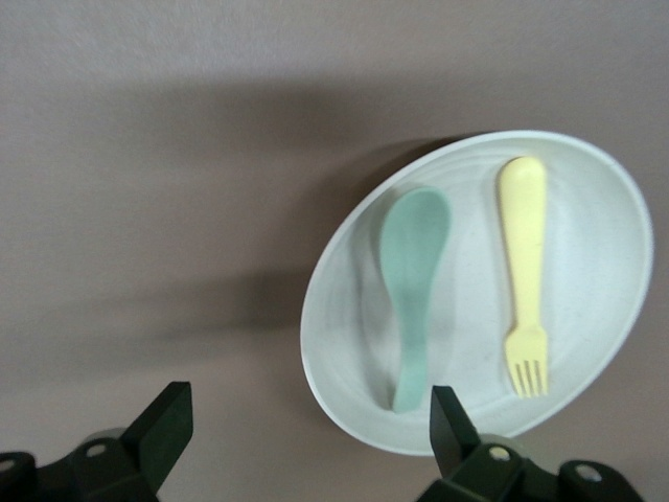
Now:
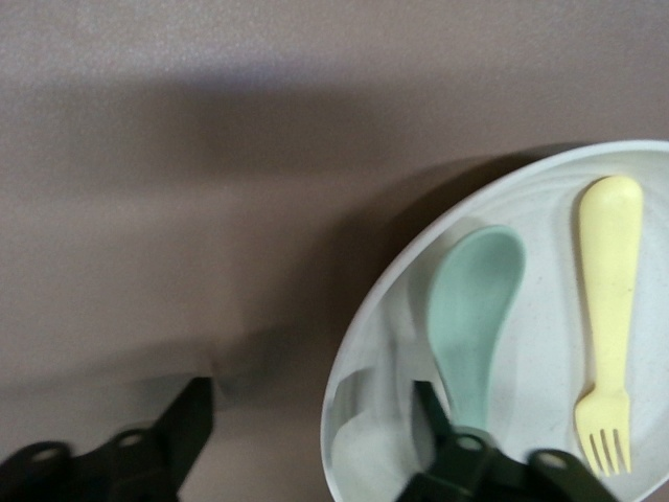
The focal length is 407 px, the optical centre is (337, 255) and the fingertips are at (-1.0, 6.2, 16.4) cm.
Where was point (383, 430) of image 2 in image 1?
[350, 345]
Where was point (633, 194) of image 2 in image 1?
[538, 171]
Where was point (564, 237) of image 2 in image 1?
[491, 203]
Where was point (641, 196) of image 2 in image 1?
[544, 173]
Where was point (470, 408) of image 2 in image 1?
[416, 334]
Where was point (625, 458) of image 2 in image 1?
[543, 384]
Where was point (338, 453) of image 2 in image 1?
[317, 357]
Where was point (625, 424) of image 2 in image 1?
[544, 356]
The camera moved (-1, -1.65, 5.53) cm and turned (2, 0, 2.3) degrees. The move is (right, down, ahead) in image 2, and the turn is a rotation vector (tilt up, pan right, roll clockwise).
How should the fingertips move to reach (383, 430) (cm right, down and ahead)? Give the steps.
Match in image 1: (350, 345)
Lens distortion: small
With the camera's turn undone = (350, 345) rotated by (-2, 0, -2.3) degrees = (354, 359)
Parallax in y = 359 - 430 = -71 px
Pixels from centre = 359 - 255 = 104 px
Depth = (focal length * move down - pixels from centre * move ahead) / parallax = (407 * (-1.65) - 104 * 5.53) / (-71) = (-671.55 - 575.12) / (-71) = -1246.67 / (-71) = 17.6 cm
Right of the camera = (x - centre x) * depth / focal length = (383 - 337) * 17.6 / 407 = 2.0 cm
Down from the camera = (y - centre y) * depth / focal length = (430 - 255) * 17.6 / 407 = 7.6 cm
Offset = (right, down, depth) - fingertips = (2.0, 7.6, 17.6) - (-1.0, 6.2, 16.4) = (3.0, 1.4, 1.2) cm
Is that point where the fingertips would close? maybe
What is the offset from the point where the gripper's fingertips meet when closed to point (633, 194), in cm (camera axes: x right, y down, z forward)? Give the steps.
Match in image 1: (538, 171)
Lens distortion: small
With the camera's turn undone = (538, 171) rotated by (-2, 0, -2.3) degrees = (533, 178)
Parallax in x = 533 - 633 = -100 px
Pixels from centre = 533 - 337 = 196 px
Depth = (focal length * move right - pixels from centre * move ahead) / parallax = (407 * (-1) - 196 * 5.53) / (-100) = (-407 - 1083.88) / (-100) = -1490.88 / (-100) = 14.9 cm
Right of the camera: about 11.0 cm
Down from the camera: about -2.3 cm
Offset = (right, down, depth) - fingertips = (11.0, -2.3, 14.9) - (-1.0, 6.2, 16.4) = (12.0, -8.5, -1.5) cm
Is that point where the fingertips would close? no
